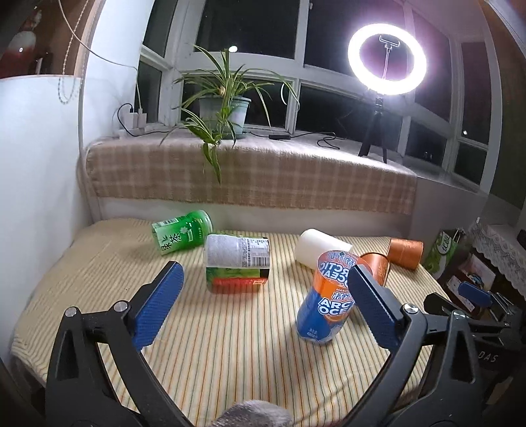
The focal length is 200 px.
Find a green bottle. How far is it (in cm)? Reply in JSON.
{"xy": [182, 232], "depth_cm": 36.1}
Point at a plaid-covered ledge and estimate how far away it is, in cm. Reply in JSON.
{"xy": [250, 177], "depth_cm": 43.8}
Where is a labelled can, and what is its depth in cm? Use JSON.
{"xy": [238, 263], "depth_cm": 28.1}
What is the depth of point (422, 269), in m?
0.37
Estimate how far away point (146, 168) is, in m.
0.40
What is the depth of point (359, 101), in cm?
108.9
